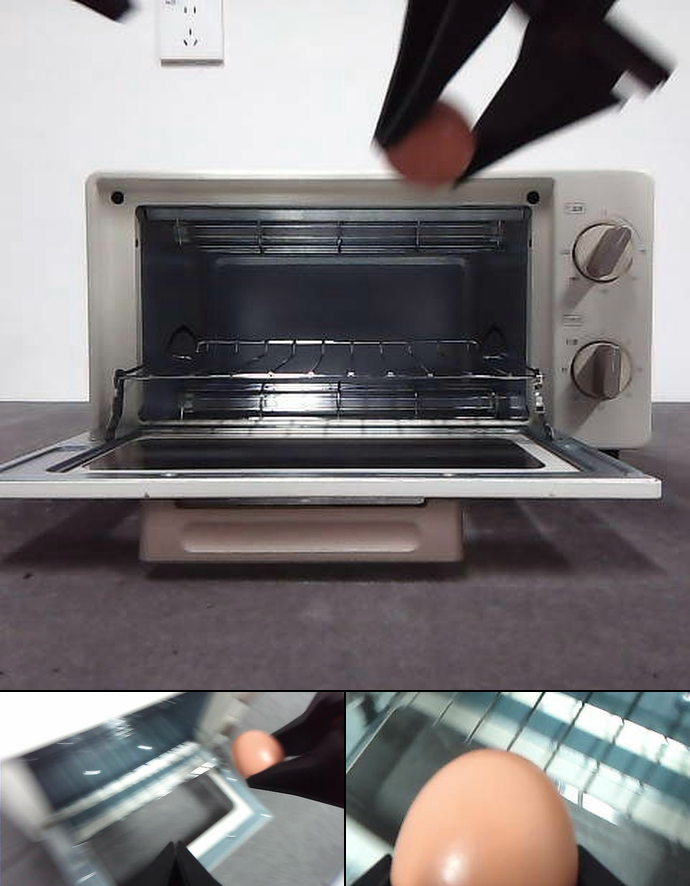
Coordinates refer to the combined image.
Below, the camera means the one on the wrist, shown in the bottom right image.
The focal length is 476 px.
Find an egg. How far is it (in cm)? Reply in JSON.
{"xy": [486, 867], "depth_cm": 9.1}
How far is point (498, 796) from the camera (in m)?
0.100
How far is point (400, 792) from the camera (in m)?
0.350
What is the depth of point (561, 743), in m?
0.330
